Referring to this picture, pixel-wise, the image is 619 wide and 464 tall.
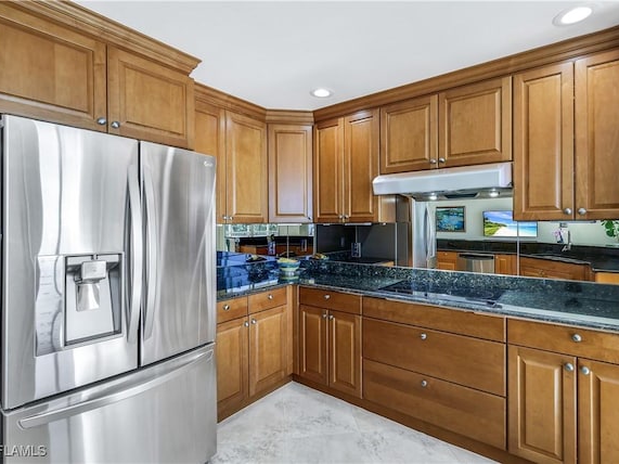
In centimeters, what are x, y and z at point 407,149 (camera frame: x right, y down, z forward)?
(74, -62, 253)

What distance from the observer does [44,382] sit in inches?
51.9

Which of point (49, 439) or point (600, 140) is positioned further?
point (600, 140)

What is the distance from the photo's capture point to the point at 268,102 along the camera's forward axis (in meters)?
2.83

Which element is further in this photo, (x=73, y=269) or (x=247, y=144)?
(x=247, y=144)

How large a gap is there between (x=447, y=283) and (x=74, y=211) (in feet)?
7.80

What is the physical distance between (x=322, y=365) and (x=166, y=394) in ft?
4.30

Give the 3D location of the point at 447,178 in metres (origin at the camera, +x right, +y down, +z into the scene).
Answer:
(0.93, -0.36, 2.26)

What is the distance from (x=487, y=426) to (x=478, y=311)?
2.16 ft

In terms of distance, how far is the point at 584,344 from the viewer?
1627mm

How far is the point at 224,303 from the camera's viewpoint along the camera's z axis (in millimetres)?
2302

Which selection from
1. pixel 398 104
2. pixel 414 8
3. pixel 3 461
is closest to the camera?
pixel 3 461

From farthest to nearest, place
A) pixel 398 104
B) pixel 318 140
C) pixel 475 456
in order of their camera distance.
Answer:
pixel 318 140
pixel 398 104
pixel 475 456

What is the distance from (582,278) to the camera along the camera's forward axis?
211 centimetres

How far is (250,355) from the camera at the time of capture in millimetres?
2501

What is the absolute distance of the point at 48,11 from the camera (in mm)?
1509

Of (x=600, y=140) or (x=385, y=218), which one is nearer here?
(x=600, y=140)

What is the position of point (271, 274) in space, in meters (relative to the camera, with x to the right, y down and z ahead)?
(-0.35, 0.40, 3.15)

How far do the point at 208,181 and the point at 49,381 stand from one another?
1125 mm

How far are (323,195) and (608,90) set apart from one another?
78.5 inches

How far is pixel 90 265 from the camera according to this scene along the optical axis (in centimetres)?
141

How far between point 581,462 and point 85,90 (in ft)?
9.90

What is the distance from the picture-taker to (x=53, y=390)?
1339 mm
